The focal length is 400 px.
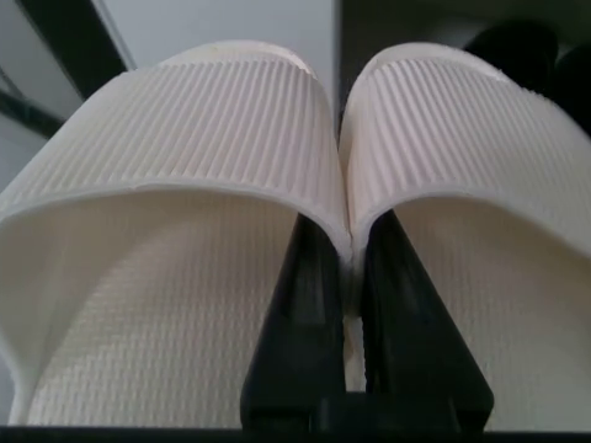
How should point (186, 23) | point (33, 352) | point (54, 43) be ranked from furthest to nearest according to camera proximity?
point (54, 43) > point (186, 23) > point (33, 352)

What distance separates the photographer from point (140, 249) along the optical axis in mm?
148

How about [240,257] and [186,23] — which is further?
[186,23]

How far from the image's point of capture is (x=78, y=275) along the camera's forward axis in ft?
0.465

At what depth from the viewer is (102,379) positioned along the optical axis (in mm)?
125

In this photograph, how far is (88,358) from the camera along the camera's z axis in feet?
0.430

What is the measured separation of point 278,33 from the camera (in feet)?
1.113

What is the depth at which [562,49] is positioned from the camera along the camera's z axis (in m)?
0.479

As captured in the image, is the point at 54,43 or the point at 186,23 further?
the point at 54,43

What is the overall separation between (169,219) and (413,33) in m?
0.494

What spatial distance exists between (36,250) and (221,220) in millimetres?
59

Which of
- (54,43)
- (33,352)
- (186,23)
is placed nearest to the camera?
(33,352)

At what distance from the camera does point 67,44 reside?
62.2 cm

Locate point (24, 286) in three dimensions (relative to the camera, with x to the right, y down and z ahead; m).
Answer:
(-0.083, 0.020, 0.127)

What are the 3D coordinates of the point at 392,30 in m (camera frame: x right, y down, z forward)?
(0.128, -0.255, 0.530)

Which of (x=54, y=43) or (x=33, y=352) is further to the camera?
(x=54, y=43)

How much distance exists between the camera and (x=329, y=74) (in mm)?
341

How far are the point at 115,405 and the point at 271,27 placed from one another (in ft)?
1.016

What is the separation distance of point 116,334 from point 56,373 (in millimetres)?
21

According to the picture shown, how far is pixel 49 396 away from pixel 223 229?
2.93 inches

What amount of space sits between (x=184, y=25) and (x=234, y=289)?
345 mm

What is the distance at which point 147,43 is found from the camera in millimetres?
452

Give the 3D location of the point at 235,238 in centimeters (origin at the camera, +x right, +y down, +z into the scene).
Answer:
(-2.2, 0.6, 15.0)
